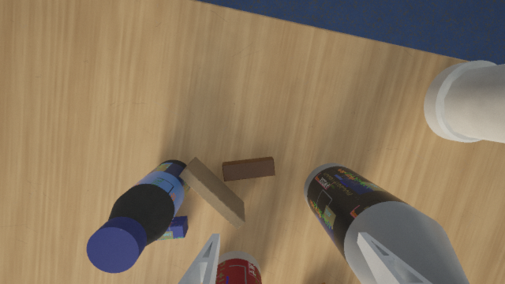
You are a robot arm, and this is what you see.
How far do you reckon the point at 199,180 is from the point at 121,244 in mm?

94

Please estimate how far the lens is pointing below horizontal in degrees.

80

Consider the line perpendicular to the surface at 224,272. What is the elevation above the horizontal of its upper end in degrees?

0

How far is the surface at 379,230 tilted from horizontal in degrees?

62

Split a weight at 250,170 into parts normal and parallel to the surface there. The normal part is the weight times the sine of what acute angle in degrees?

90

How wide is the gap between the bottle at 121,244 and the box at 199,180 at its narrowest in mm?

3

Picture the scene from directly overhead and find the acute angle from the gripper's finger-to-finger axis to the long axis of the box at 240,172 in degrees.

6

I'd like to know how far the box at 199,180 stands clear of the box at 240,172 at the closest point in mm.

5

